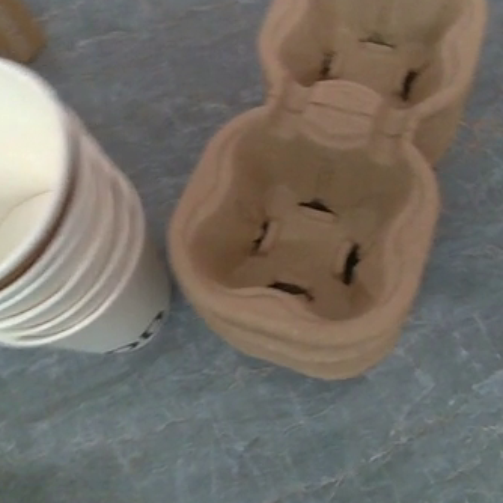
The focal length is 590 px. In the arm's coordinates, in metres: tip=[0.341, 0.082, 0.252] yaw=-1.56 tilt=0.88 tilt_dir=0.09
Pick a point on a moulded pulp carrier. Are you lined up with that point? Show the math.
Moulded pulp carrier: pixel (330, 225)
Where the gripper would land if lowered straight down: (316, 454)
Gap right in the picture ≈ 0.013 m
Gap up in the picture ≈ 0.105 m
Picture right, in the arm's axes = (cos(yaw), sin(yaw)) = (cos(-1.56), sin(-1.56)) = (0.011, -1.000)
Picture up, in the arm's axes = (-sin(yaw), cos(yaw)) = (1.000, 0.011)
Move = gap right * picture right + gap up * picture up = 0.013 * (0.011, -1.000) + 0.105 * (1.000, 0.011) = (0.105, -0.012) m
Target = tip + move = (0.341, 0.082) + (0.105, -0.012) = (0.446, 0.070) m
Length of the move = sqrt(0.105^2 + (-0.012)^2) = 0.106 m
Lined up (within 0.02 m)? 0.106 >= 0.02, so no
